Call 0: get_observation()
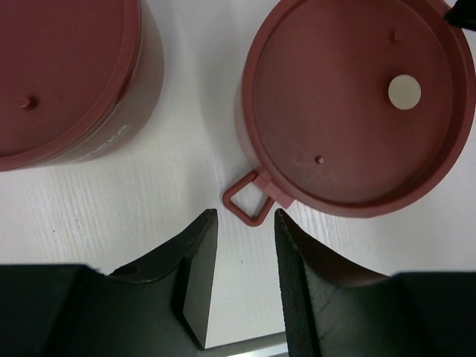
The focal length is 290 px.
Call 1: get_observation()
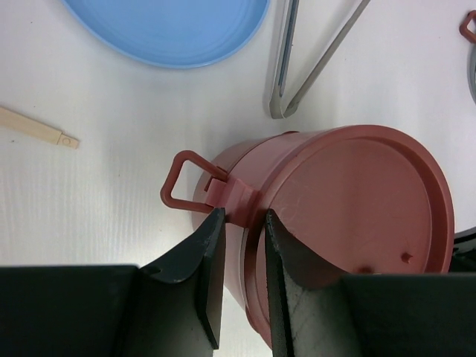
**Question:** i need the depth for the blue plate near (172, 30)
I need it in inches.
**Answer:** 10.7

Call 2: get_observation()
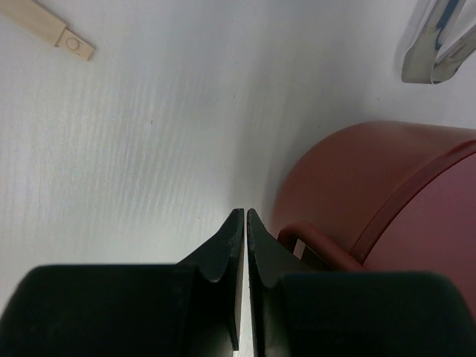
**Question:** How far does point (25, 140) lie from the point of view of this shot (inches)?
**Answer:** 5.9

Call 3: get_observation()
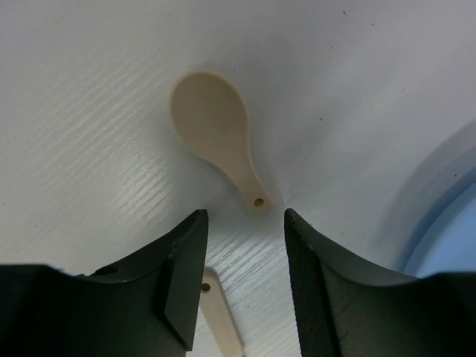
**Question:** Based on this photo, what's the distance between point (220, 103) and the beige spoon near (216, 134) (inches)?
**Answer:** 0.5

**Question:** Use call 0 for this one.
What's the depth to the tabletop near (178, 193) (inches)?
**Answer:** 9.2

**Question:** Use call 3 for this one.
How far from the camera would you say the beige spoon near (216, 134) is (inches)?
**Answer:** 5.2

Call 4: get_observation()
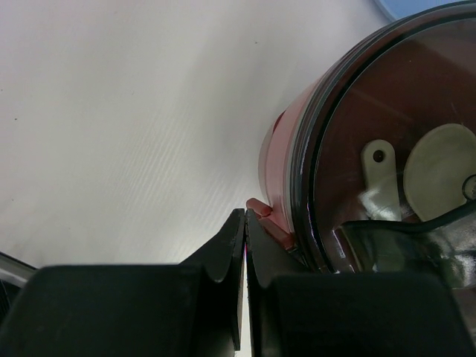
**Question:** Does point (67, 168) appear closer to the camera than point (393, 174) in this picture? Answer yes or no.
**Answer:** No

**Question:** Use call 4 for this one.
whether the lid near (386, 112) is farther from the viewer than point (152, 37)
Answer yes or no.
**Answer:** No

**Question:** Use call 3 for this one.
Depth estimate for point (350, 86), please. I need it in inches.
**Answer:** 5.7

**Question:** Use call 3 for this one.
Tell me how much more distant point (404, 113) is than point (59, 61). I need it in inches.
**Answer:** 0.9

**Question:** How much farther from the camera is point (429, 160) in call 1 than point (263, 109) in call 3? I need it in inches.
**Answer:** 1.7

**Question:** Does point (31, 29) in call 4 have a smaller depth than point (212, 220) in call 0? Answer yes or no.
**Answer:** No

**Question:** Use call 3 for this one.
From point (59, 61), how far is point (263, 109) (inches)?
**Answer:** 3.7

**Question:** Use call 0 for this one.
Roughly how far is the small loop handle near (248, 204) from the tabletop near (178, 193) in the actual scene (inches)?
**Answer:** 2.3

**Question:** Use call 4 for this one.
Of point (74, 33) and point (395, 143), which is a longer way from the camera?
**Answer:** point (74, 33)

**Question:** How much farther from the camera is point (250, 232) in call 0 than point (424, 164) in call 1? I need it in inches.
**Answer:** 2.2

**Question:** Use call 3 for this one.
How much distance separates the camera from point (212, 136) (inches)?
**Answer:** 5.2

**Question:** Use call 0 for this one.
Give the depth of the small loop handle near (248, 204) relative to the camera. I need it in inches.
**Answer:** 9.4

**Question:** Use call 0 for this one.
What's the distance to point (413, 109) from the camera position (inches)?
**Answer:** 7.1

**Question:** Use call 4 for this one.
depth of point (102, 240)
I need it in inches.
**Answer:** 11.5

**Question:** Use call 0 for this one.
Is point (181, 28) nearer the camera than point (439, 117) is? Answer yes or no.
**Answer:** No

